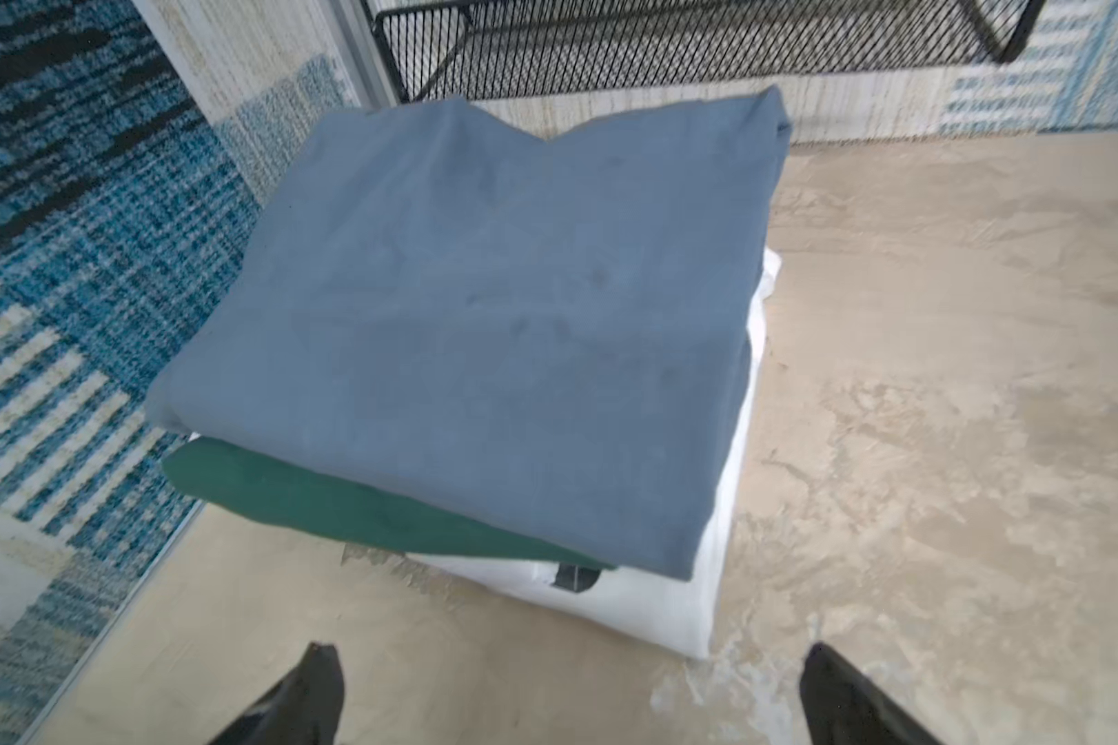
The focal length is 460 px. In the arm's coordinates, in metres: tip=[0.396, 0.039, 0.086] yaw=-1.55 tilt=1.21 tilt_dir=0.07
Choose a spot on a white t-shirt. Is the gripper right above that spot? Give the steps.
White t-shirt: pixel (657, 612)
Where the gripper would land: (600, 733)
Gap right in the picture: about 0.022 m
Gap up in the picture: about 0.028 m
Picture right, in the arm's axes = (cos(yaw), sin(yaw)) = (cos(-1.55), sin(-1.55)) = (0.021, -1.000)
Picture up, in the arm's axes = (-sin(yaw), cos(yaw)) = (1.000, 0.021)
Move = gap right * picture right + gap up * picture up = 0.022 * (0.021, -1.000) + 0.028 * (1.000, 0.021) = (0.028, -0.021) m
Goal = tip + move = (0.396, 0.039) + (0.028, -0.021) = (0.424, 0.018) m
Distance to move = sqrt(0.028^2 + (-0.021)^2) = 0.035 m
Lined up (within 0.02 m)? 0.035 >= 0.02, so no
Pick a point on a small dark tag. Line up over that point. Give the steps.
Small dark tag: pixel (575, 577)
Where the gripper would land: (600, 733)
Gap right in the picture: about -0.004 m
Gap up in the picture: about 0.038 m
Picture right, in the arm's axes = (cos(yaw), sin(yaw)) = (cos(-1.55), sin(-1.55)) = (0.021, -1.000)
Picture up, in the arm's axes = (-sin(yaw), cos(yaw)) = (1.000, 0.021)
Move = gap right * picture right + gap up * picture up = -0.004 * (0.021, -1.000) + 0.038 * (1.000, 0.021) = (0.038, 0.005) m
Goal = tip + move = (0.396, 0.039) + (0.038, 0.005) = (0.434, 0.044) m
Distance to move = sqrt(0.038^2 + 0.005^2) = 0.038 m
Lined up before the move (within 0.02 m)? 0.038 >= 0.02, so no
